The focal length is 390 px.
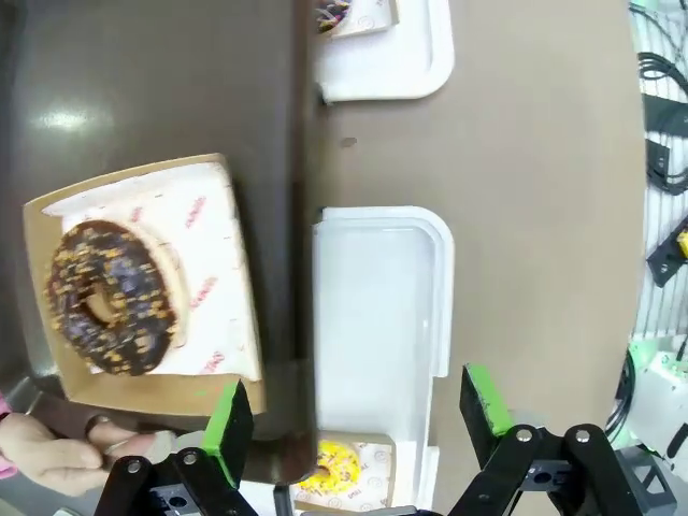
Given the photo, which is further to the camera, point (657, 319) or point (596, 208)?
point (657, 319)

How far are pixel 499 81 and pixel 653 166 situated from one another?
340mm

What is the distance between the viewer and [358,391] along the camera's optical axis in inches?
17.00

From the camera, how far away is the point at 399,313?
1.343 feet

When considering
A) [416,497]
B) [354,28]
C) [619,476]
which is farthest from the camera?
[416,497]

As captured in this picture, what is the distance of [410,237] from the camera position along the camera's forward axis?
1.278ft

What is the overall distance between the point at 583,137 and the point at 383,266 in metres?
0.268

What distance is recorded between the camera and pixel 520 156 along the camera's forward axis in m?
0.369

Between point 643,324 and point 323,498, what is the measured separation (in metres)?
0.593

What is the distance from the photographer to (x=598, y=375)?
40.7 cm

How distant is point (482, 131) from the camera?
36.9 cm

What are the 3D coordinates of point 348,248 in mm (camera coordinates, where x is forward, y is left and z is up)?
(400, -6, 14)

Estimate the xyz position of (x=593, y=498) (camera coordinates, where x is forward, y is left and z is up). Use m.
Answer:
(0.066, -0.059, -0.055)

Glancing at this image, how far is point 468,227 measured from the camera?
1.278ft

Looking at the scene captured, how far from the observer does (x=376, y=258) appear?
400mm

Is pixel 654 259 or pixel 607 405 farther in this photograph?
pixel 654 259

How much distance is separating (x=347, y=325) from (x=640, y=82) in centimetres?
46.1

